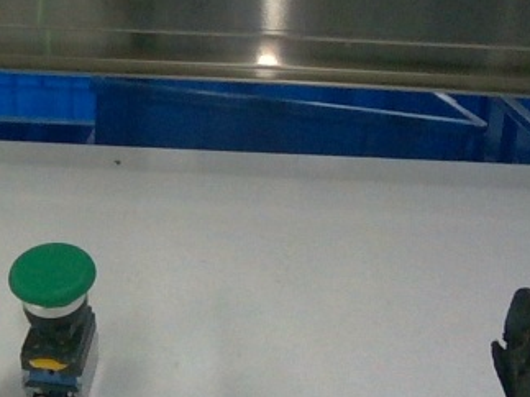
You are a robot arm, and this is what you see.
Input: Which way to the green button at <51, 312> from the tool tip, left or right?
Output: left
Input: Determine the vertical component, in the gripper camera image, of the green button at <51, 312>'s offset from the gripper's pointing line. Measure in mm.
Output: 130mm down
